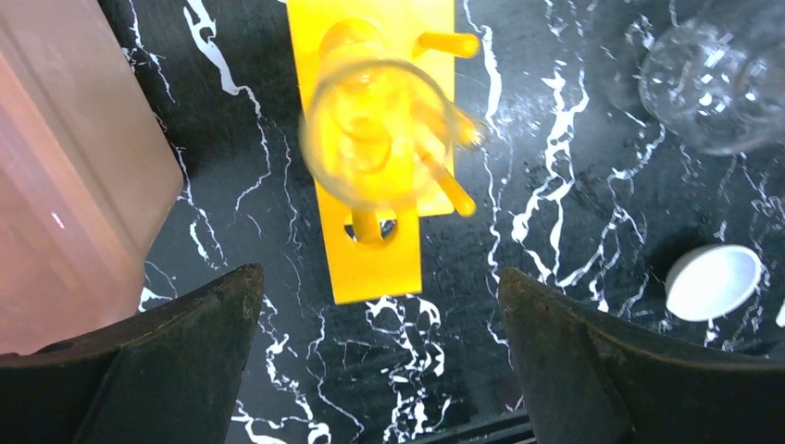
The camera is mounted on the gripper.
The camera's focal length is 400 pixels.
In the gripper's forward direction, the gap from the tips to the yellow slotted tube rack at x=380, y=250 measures 1.5 cm.
